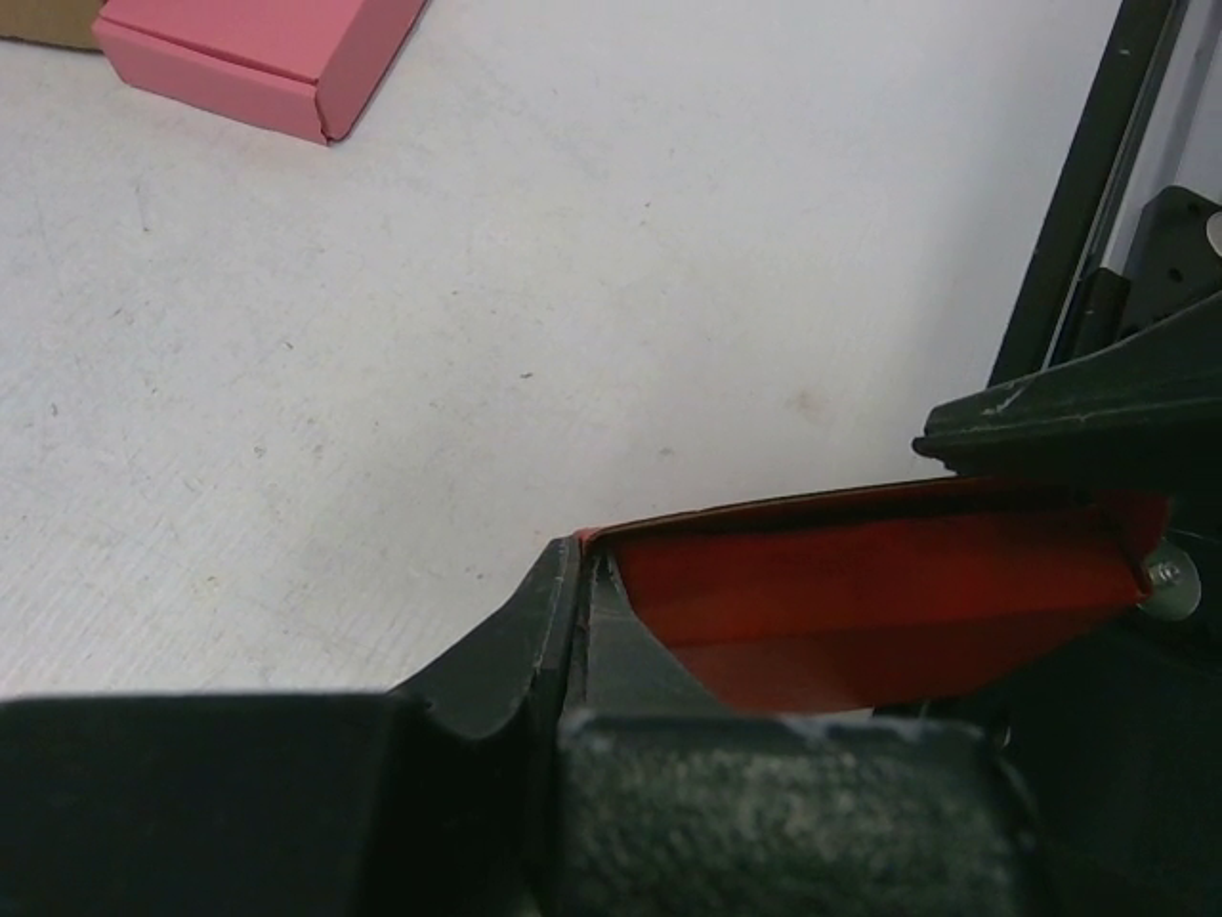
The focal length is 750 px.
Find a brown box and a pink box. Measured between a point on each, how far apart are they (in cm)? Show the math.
Brown box: at (69, 29), depth ~ 27.0 cm
Pink box: at (294, 67), depth ~ 25.5 cm
Difference across the image ~ 9.1 cm
Depth difference = 27.0 - 25.5 = 1.5 cm
Total distance = sqrt(difference across the image**2 + depth difference**2) = sqrt(9.1**2 + 1.5**2) = 9.2 cm
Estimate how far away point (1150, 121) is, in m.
0.339
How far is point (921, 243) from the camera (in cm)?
29.3
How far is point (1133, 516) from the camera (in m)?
0.158
